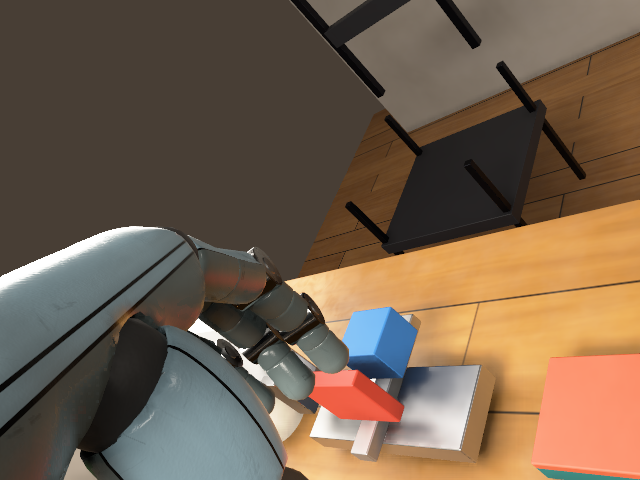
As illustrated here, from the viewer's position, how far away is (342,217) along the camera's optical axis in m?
3.33

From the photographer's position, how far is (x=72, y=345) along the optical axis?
0.09 meters

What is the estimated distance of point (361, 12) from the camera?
5.342ft

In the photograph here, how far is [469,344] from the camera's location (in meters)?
0.67

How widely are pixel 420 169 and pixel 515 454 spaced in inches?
56.79

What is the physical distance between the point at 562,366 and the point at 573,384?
2.2 centimetres

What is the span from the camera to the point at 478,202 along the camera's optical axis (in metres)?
1.58

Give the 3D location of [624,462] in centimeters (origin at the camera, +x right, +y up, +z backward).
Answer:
(22.4, -16.3, -42.8)

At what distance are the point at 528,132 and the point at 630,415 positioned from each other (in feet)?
4.24

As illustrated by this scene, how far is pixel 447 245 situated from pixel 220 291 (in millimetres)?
668

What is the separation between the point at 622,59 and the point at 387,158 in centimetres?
132.7

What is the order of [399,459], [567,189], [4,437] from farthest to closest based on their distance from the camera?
1. [567,189]
2. [399,459]
3. [4,437]

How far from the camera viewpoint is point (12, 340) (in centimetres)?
7.7

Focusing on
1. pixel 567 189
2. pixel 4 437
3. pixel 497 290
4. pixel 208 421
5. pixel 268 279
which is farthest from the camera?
pixel 567 189

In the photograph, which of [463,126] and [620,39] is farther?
[463,126]

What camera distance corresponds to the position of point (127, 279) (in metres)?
0.11

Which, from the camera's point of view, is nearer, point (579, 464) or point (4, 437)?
point (4, 437)

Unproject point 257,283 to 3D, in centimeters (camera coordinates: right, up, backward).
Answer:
(-2.1, -1.5, -19.7)

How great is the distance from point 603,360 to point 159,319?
46.8 cm

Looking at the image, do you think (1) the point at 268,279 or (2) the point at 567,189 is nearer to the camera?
(1) the point at 268,279

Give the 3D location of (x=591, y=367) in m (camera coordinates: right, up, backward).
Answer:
(0.230, -0.108, -0.494)

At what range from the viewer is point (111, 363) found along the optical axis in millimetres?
97

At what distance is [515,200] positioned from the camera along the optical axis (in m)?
1.48
